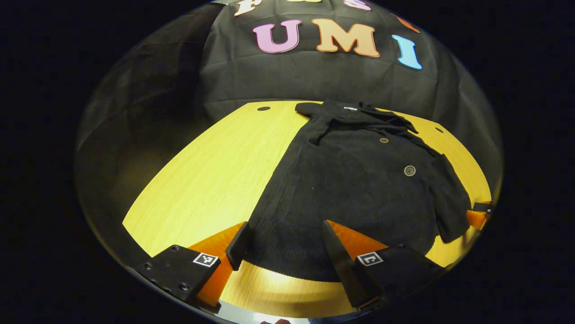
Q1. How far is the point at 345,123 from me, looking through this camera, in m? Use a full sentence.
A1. Relative to the camera, the point at 345,123 sits at a depth of 0.303 m.

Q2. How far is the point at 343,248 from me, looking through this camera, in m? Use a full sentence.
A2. Relative to the camera, the point at 343,248 sits at a depth of 0.083 m.

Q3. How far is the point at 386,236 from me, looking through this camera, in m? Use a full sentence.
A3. Relative to the camera, the point at 386,236 sits at a depth of 0.113 m.

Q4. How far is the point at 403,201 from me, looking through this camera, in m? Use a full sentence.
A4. Relative to the camera, the point at 403,201 sits at a depth of 0.142 m.

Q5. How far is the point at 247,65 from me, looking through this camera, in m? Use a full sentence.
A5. Relative to the camera, the point at 247,65 sits at a depth of 0.633 m.

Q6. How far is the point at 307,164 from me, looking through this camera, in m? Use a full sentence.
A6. Relative to the camera, the point at 307,164 sits at a depth of 0.222 m.

